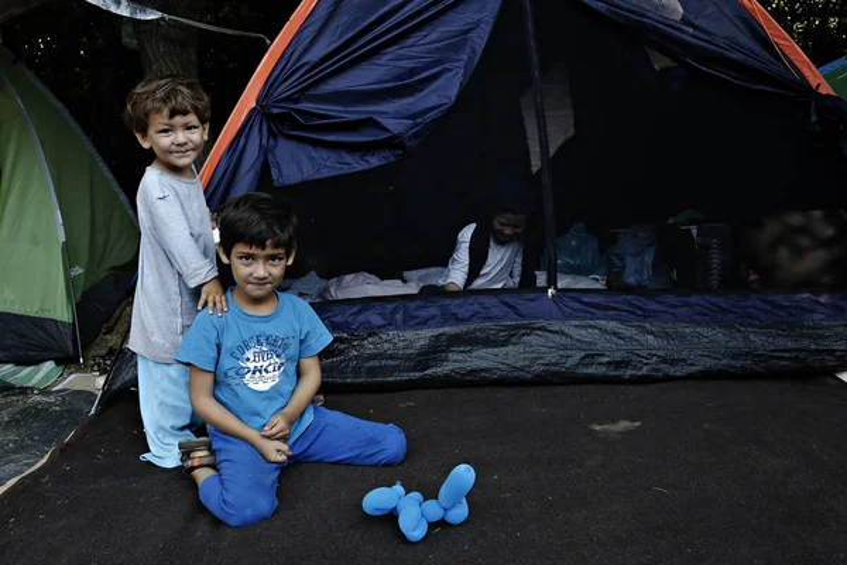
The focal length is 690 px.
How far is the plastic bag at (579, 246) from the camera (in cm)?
315.0
